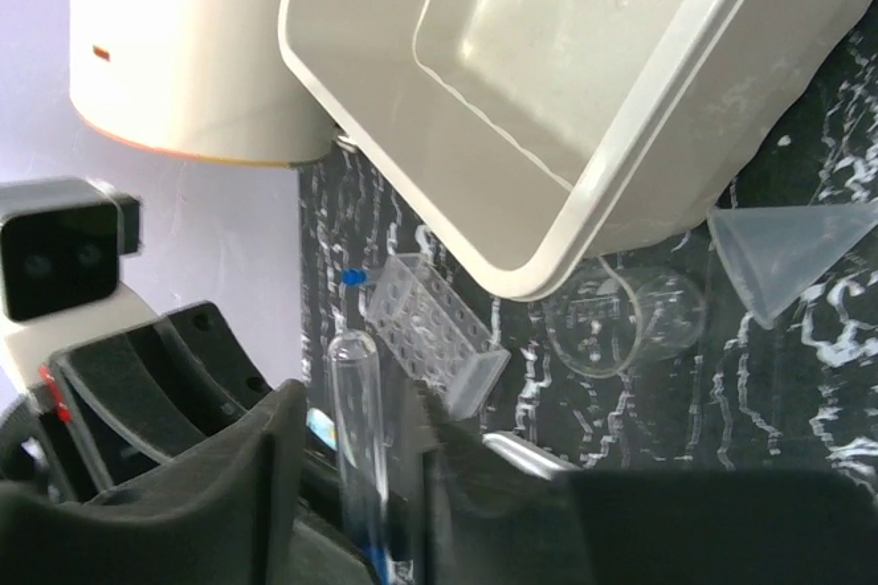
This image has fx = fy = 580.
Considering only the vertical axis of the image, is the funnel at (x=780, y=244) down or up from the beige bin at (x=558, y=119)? Down.
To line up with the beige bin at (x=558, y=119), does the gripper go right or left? Right.
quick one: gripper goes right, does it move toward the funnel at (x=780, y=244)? Yes.
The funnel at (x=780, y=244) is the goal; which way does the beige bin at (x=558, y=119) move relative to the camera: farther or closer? Closer.
